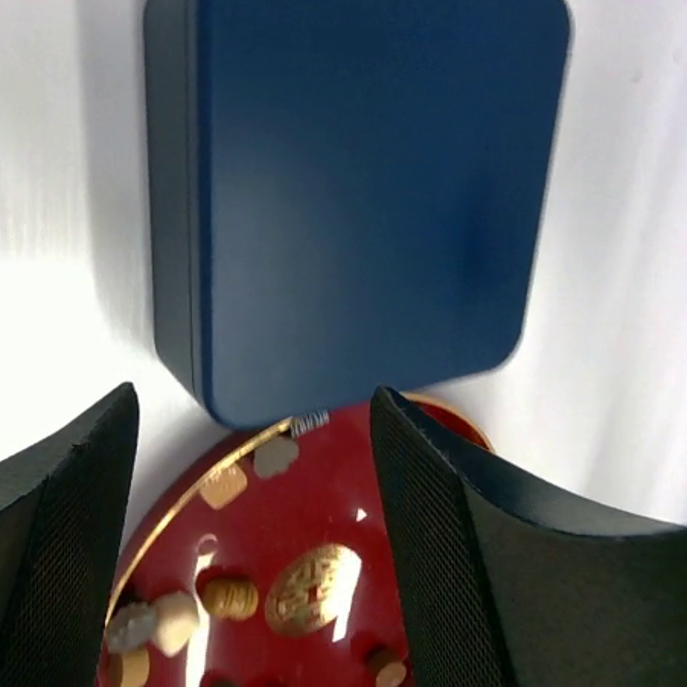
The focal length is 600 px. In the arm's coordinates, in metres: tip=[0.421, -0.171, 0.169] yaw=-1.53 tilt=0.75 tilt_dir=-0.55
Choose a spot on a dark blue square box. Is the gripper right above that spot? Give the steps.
Dark blue square box: at (351, 108)
Spot straight below the gripper: (107, 288)
Offset right in the picture ≈ 0.079 m
Offset up in the picture ≈ 0.076 m
Picture right, in the arm's axes = (cos(yaw), sin(yaw)) = (cos(-1.53), sin(-1.53)) = (0.041, -0.999)
Picture up, in the arm's axes = (-sin(yaw), cos(yaw)) = (0.999, 0.041)
Move = offset right · picture right + offset up · picture up = 0.079 · (0.041, -0.999) + 0.076 · (0.999, 0.041) = (0.079, -0.076) m
Target = tip + move = (0.421, -0.171) + (0.079, -0.076) = (0.500, -0.247) m
Distance to move = √(0.079² + (-0.076)²) = 0.110 m
Lined up (within 0.02 m)? 0.110 ≥ 0.02, so no
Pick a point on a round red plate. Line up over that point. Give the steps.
Round red plate: at (300, 530)
Spot straight below the gripper: (107, 288)
Offset right in the picture ≈ 0.108 m
Offset up in the picture ≈ -0.164 m
Picture right, in the arm's axes = (cos(yaw), sin(yaw)) = (cos(-1.53), sin(-1.53)) = (0.041, -0.999)
Picture up, in the arm's axes = (-sin(yaw), cos(yaw)) = (0.999, 0.041)
Move = offset right · picture right + offset up · picture up = 0.108 · (0.041, -0.999) + (-0.164) · (0.999, 0.041) = (-0.159, -0.115) m
Target = tip + move = (0.421, -0.171) + (-0.159, -0.115) = (0.262, -0.286) m
Distance to move = √((-0.159)² + (-0.115)²) = 0.196 m
Already lined up (within 0.02 m)? 0.196 ≥ 0.02, so no
